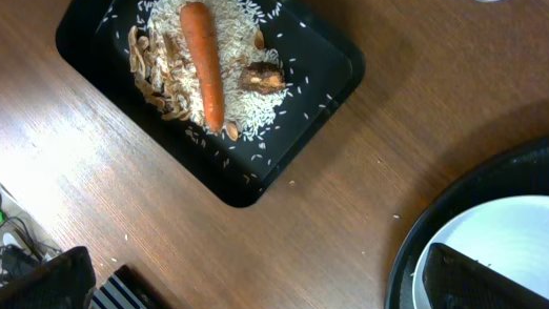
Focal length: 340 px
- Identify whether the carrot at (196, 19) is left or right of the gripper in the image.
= left
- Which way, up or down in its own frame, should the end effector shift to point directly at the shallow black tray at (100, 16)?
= up
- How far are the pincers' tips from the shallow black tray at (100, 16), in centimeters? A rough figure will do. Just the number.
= 37
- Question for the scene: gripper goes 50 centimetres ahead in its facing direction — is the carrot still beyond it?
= nope
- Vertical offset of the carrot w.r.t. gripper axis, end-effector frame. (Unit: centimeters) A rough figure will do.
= up by 4
